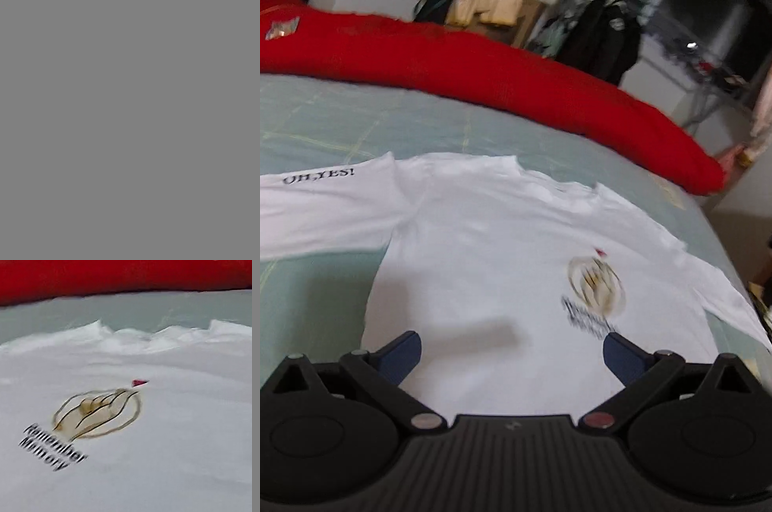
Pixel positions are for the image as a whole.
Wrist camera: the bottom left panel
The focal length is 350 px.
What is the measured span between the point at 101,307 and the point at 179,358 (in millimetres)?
305

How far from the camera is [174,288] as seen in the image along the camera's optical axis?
2.267 feet

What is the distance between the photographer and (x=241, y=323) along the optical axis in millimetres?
505

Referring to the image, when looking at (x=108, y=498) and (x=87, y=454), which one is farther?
(x=87, y=454)

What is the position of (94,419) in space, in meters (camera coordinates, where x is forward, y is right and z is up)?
(0.304, -0.027, -0.028)

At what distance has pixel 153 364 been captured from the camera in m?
0.386

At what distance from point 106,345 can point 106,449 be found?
220 mm

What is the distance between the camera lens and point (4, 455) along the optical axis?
0.280 m

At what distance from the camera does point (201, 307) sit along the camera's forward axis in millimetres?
585

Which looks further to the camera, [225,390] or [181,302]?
[181,302]

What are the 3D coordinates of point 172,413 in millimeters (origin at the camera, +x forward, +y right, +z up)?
(296, 39, -23)

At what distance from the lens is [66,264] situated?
74.9 cm

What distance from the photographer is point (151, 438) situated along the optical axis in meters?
0.272

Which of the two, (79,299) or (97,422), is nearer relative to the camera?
(97,422)

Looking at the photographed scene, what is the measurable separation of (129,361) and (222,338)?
124 mm

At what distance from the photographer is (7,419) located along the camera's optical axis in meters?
0.328

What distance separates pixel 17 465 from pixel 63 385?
127 millimetres
